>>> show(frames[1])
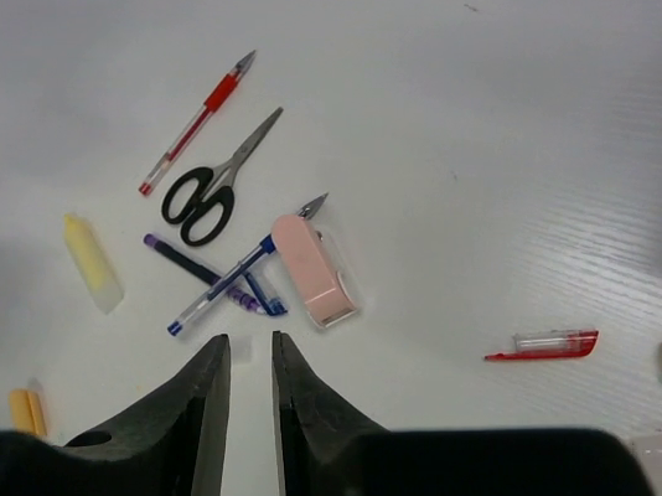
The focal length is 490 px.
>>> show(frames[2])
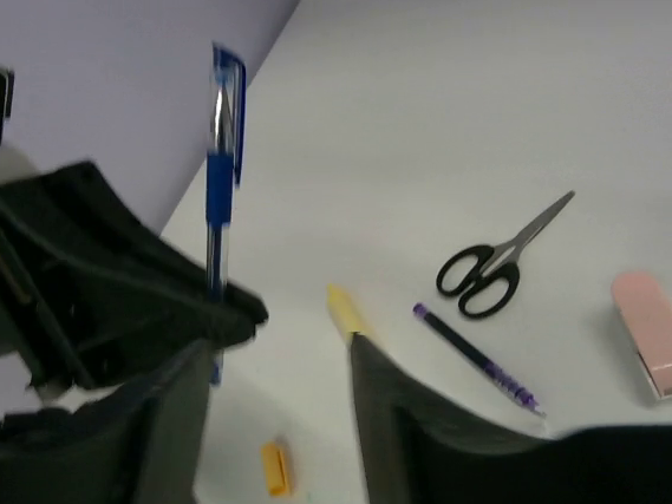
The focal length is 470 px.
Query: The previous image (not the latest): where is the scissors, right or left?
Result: left
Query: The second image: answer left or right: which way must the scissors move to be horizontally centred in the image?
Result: left
